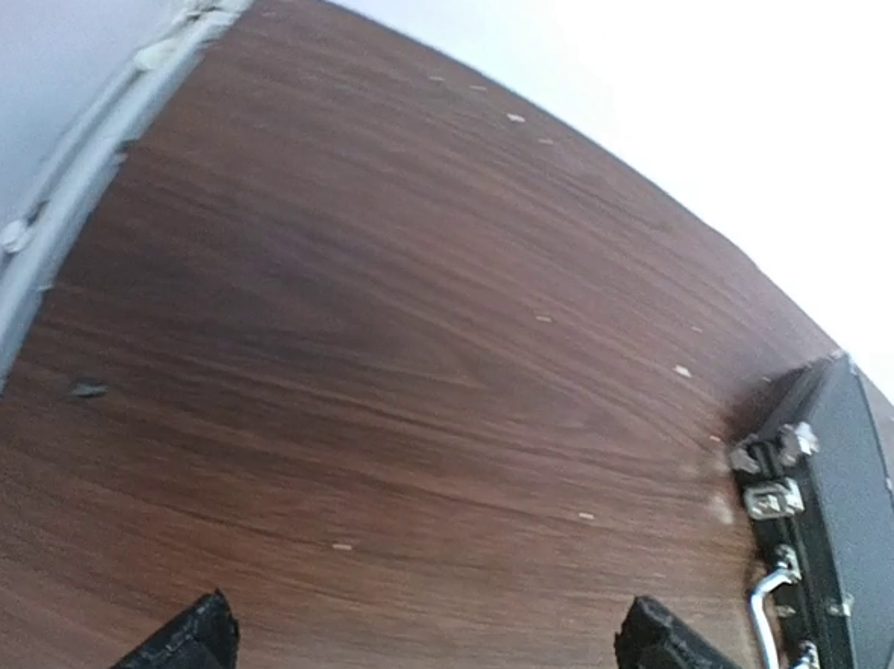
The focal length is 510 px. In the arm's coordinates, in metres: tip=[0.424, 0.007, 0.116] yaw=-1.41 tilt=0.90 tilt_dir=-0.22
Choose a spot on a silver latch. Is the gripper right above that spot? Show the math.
Silver latch: pixel (773, 497)
Spot straight below the gripper: (311, 595)
Gap right in the picture: about 0.302 m
Gap up in the picture: about 0.041 m
Picture right, in the arm's axes = (cos(yaw), sin(yaw)) = (cos(-1.41), sin(-1.41)) = (0.160, -0.987)
Picture up, in the arm's axes = (-sin(yaw), cos(yaw)) = (0.987, 0.160)
Move = gap right * picture right + gap up * picture up = 0.302 * (0.160, -0.987) + 0.041 * (0.987, 0.160) = (0.089, -0.292) m
Goal = tip + move = (0.424, 0.007) + (0.089, -0.292) = (0.513, -0.285) m
Length of the move = sqrt(0.089^2 + (-0.292)^2) = 0.305 m
Lined up (within 0.02 m)? 0.305 >= 0.02, so no
